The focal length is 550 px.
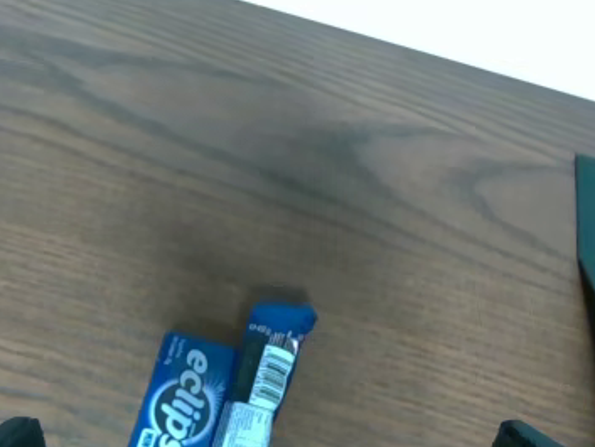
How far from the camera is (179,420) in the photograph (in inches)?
9.81

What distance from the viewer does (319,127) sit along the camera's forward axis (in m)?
0.364

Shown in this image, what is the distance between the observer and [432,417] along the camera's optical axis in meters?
0.296

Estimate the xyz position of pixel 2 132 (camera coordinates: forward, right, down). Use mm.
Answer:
(323, -179, -55)

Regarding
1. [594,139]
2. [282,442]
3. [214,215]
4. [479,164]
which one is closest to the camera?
[282,442]

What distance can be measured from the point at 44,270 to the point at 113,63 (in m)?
0.148

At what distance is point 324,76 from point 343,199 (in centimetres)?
9.5

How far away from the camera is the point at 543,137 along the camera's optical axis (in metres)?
0.394

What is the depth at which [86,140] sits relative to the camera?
1.084ft

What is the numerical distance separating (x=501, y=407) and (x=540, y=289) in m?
0.080

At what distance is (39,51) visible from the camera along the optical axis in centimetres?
35.3

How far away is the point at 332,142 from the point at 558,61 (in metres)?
0.176

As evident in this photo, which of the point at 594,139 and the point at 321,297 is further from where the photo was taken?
the point at 594,139

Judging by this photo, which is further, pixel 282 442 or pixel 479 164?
pixel 479 164

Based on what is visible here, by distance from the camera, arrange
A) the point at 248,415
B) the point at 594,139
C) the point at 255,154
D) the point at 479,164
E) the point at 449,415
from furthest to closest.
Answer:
the point at 594,139 → the point at 479,164 → the point at 255,154 → the point at 449,415 → the point at 248,415

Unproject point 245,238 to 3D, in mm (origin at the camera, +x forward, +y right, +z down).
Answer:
(321, -31, 9)

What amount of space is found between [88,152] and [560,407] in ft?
1.024

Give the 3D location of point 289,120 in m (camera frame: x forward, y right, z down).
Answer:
(0.363, -0.006, -0.067)

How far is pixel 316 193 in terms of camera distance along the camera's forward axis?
343 mm

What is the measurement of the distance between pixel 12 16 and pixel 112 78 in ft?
0.275

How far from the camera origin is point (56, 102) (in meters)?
0.339

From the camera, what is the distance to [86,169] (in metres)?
0.322
